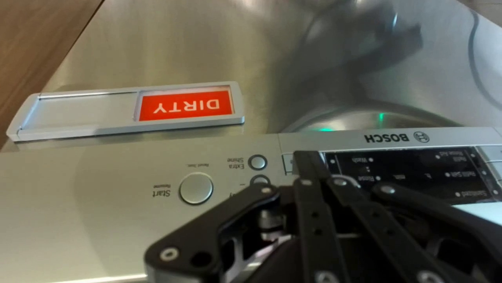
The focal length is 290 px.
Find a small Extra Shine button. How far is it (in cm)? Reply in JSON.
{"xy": [258, 162], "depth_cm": 19.3}
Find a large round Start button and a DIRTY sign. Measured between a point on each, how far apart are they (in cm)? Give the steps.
Large round Start button: at (196, 189), depth ≈ 17.9 cm
DIRTY sign: at (186, 105), depth ≈ 23.7 cm
Difference across the image ≈ 6.3 cm
Depth difference = 23.7 - 17.9 = 5.8 cm
Total distance = √(difference across the image² + depth difference²) = √(6.3² + 5.8²) = 8.6 cm
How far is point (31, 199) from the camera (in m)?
0.17
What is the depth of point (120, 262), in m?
0.15
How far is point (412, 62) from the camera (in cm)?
33.6
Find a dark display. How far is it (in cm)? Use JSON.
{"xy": [411, 172], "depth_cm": 19.9}
